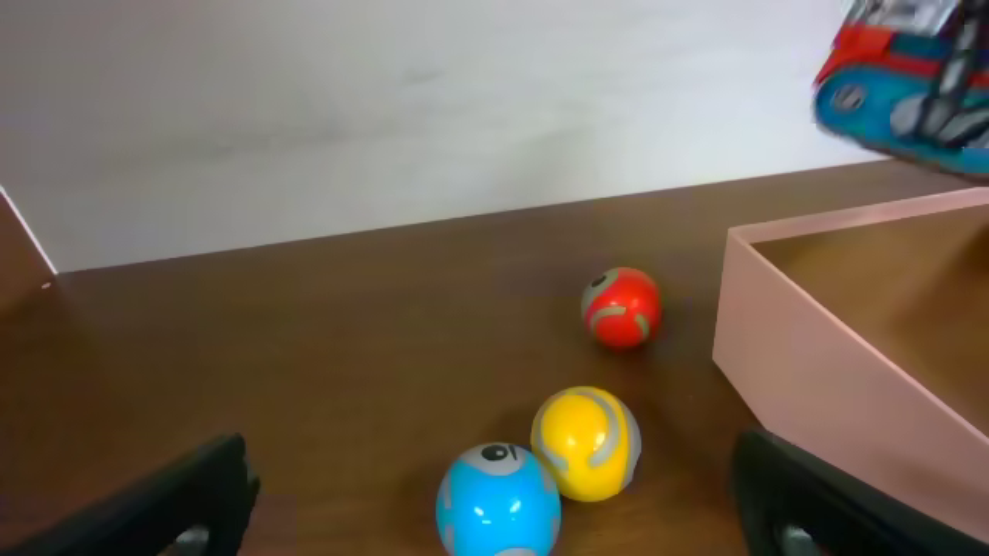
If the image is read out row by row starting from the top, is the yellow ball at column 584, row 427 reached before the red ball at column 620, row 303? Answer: no
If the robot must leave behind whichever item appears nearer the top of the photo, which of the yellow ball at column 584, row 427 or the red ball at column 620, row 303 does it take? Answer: the yellow ball
